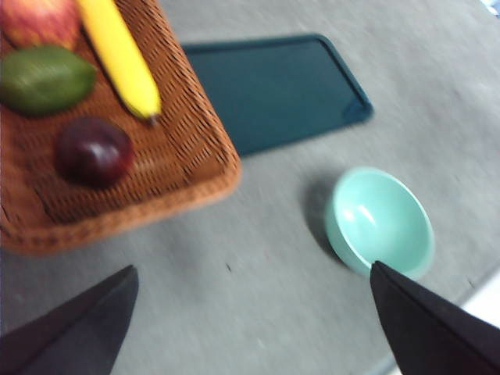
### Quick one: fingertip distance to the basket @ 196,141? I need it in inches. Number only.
9.6

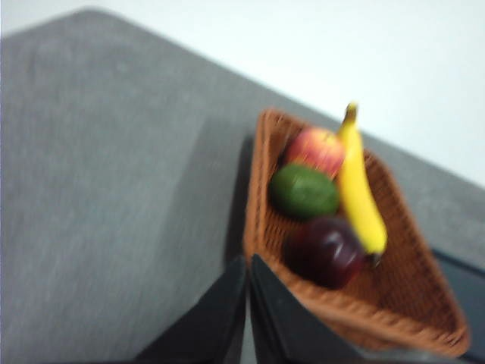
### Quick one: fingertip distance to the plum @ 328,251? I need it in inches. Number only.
6.7

